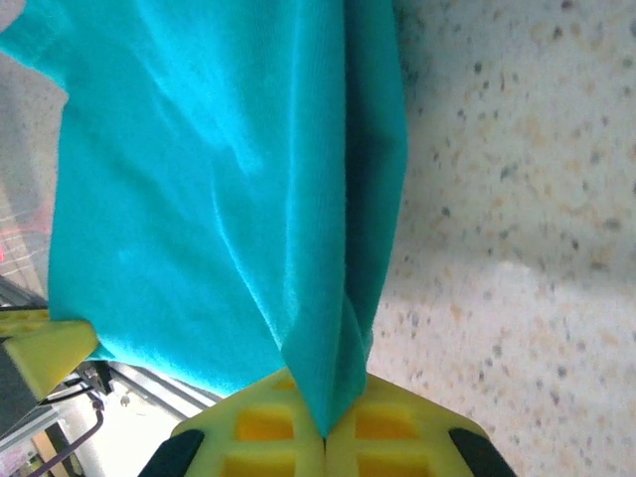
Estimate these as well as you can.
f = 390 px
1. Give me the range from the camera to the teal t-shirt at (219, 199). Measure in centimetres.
~13.7 centimetres
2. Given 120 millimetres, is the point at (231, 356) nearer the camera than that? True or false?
false
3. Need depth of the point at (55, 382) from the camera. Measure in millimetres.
~193 millimetres
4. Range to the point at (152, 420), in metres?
~0.380 metres
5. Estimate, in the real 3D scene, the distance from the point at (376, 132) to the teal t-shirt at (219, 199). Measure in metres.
~0.066 metres
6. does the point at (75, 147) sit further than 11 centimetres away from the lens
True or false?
true
